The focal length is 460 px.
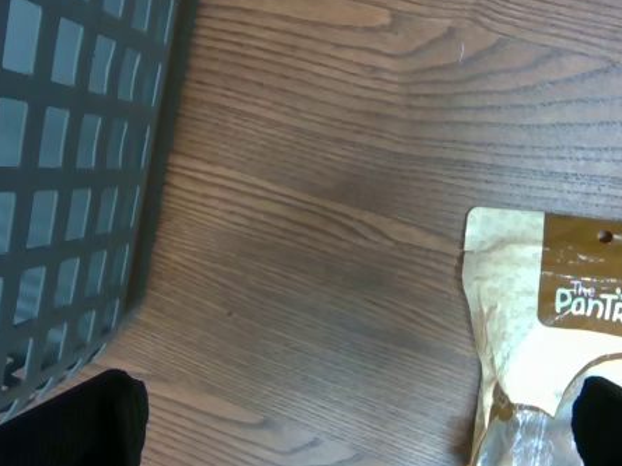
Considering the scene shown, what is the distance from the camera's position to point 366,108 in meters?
0.28

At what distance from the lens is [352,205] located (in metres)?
0.29

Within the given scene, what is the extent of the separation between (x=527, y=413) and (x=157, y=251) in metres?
0.26

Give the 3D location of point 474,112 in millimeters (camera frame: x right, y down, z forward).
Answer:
(99, -73, 266)

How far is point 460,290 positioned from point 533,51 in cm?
14.9

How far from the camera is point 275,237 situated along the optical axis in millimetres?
311

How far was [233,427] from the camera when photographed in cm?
33.7

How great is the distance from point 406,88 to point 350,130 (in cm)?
4.3

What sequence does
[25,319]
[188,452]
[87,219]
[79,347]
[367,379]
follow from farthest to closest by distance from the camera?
[188,452], [367,379], [79,347], [87,219], [25,319]

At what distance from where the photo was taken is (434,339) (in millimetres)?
287

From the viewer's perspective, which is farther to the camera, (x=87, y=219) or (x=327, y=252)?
(x=327, y=252)

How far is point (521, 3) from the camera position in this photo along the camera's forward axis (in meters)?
0.25

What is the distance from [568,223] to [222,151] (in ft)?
0.73

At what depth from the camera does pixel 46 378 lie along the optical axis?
25.0cm

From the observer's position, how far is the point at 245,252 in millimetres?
319

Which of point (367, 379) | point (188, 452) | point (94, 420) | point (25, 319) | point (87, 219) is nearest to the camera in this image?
point (94, 420)

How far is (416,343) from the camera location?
29.0 centimetres

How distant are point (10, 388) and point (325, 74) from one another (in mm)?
238

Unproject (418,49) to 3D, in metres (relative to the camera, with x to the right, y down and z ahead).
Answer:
(0.066, -0.112, 0.272)

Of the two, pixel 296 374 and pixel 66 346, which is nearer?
pixel 66 346

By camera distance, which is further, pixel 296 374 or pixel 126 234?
pixel 296 374

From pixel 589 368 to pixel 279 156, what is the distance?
0.741 ft

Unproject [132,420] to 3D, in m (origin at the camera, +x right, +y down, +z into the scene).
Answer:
(-0.038, 0.040, 0.101)
